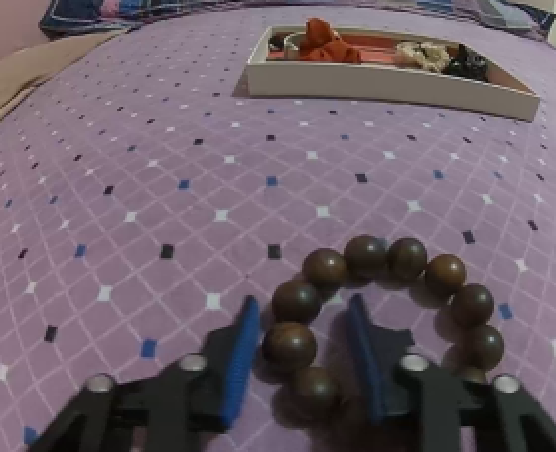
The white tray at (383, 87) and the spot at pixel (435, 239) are 18.7cm apart.
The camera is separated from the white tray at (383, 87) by 27.3cm.
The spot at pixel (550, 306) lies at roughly 11.5cm from the camera.
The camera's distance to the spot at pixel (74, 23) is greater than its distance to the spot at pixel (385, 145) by 61.7cm.
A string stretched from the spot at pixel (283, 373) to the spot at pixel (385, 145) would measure 17.5cm.
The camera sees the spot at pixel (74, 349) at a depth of 11.2cm.
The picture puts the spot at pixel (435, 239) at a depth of 15.3cm.
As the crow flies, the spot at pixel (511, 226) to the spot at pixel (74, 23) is 138.1cm.
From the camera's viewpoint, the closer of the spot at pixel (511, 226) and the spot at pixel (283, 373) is the spot at pixel (283, 373).
